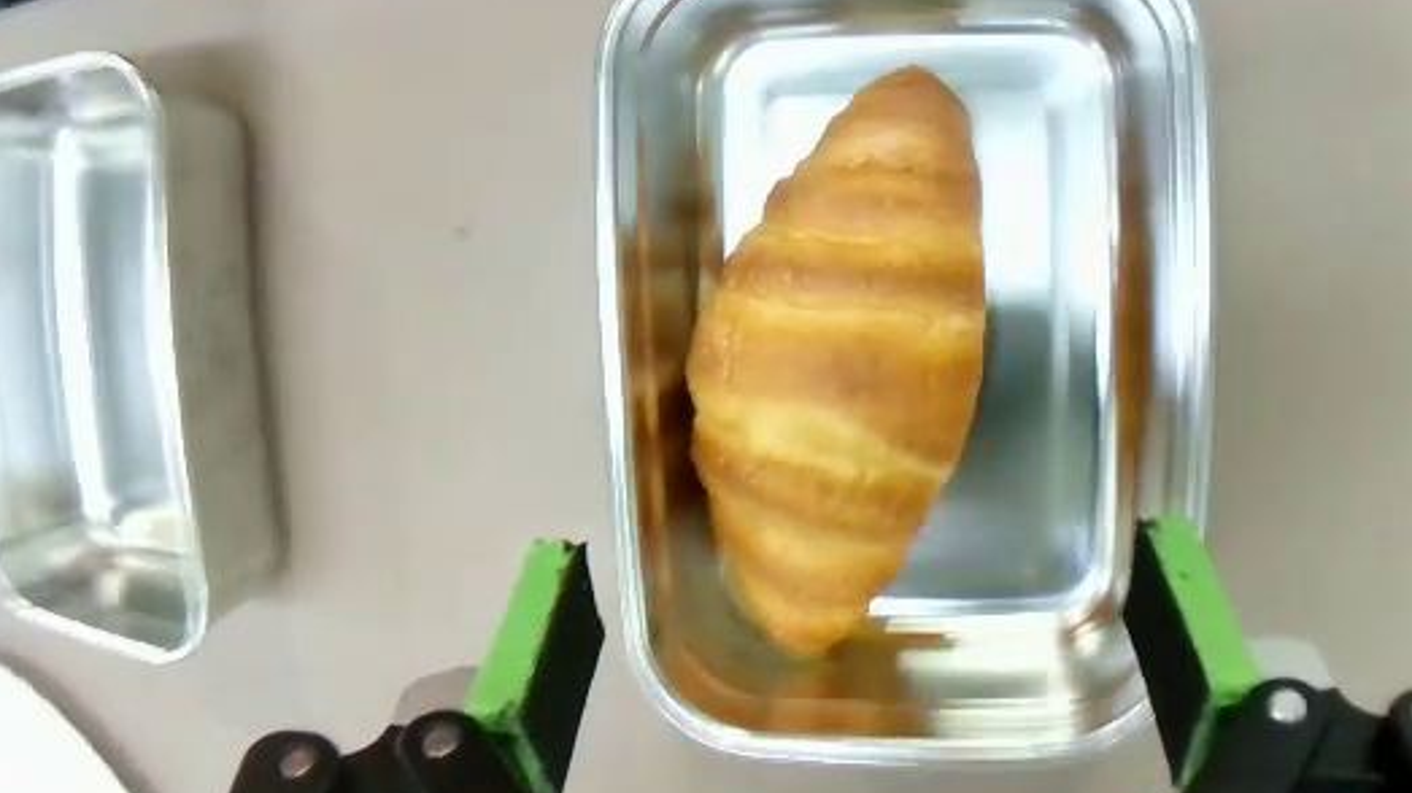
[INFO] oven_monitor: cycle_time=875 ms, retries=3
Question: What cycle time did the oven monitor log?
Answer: The oven monitor logged a cycle time of 875 ms.

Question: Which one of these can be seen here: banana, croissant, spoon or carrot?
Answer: Croissant

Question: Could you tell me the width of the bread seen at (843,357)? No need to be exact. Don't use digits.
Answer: Seven centimetres.

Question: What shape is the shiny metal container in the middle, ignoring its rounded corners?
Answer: Rectangle

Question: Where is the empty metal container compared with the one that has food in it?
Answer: The empty metal container is to the left of the one with food in it.

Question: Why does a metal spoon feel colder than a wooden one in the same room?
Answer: Metal conducts heat away from your hand faster than wood does.

